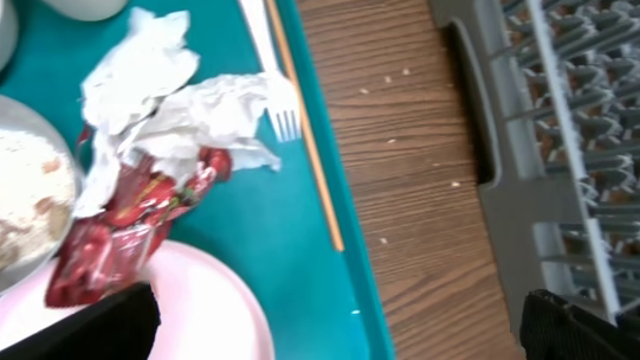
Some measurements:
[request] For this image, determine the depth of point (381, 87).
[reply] 33.7 centimeters
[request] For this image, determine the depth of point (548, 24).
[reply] 36.7 centimeters
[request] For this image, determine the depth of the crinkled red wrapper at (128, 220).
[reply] 22.7 centimeters
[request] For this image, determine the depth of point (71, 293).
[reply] 21.6 centimeters
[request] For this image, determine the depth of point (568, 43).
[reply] 34.7 centimeters
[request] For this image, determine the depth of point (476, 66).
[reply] 31.7 centimeters
